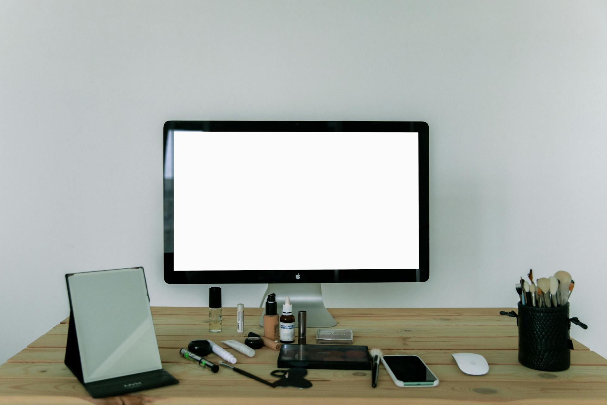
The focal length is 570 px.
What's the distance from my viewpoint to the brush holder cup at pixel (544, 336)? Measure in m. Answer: 1.028
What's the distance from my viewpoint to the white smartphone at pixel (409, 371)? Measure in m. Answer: 1.010
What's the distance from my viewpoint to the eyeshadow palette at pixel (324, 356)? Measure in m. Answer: 1.065
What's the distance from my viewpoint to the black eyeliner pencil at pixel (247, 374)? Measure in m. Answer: 1.002
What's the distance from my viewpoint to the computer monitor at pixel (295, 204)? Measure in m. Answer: 1.286
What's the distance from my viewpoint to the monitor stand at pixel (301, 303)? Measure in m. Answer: 1.339
